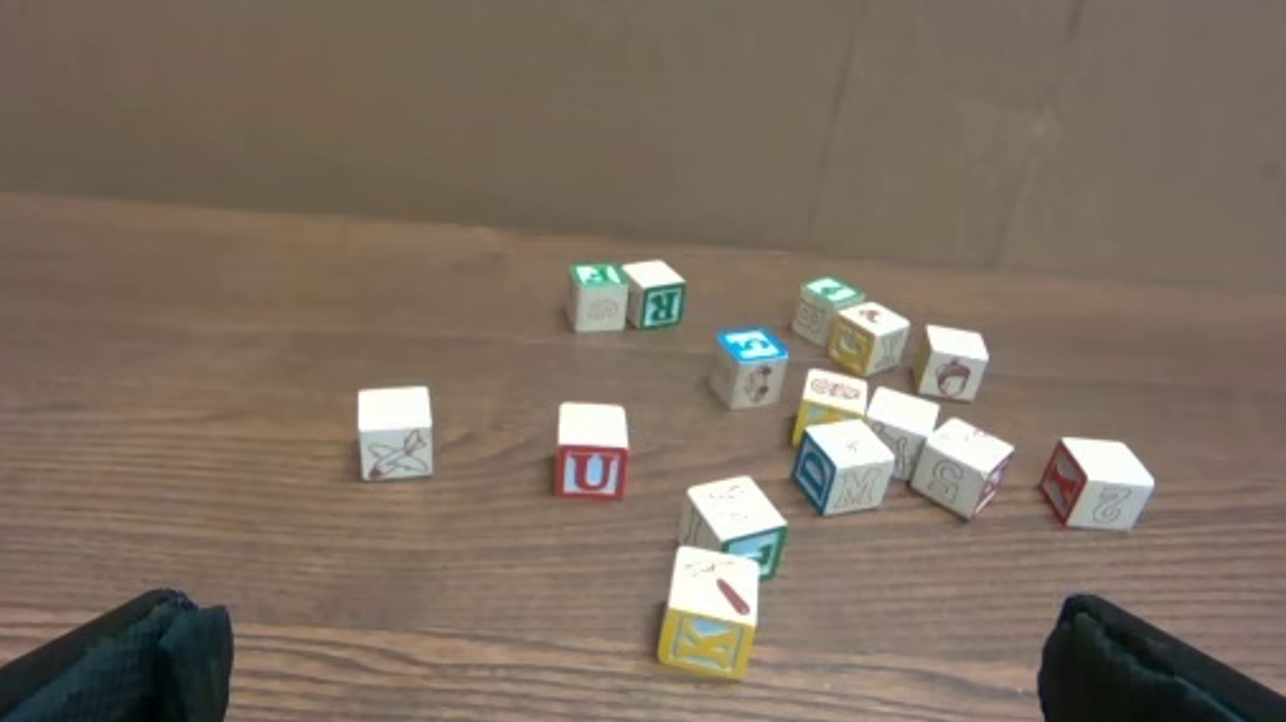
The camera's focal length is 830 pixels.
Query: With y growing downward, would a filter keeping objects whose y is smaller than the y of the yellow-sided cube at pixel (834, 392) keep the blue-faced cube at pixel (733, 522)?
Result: no
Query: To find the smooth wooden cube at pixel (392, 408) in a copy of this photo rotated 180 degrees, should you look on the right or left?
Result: right
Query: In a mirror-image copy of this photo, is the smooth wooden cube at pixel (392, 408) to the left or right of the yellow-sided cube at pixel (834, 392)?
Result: right
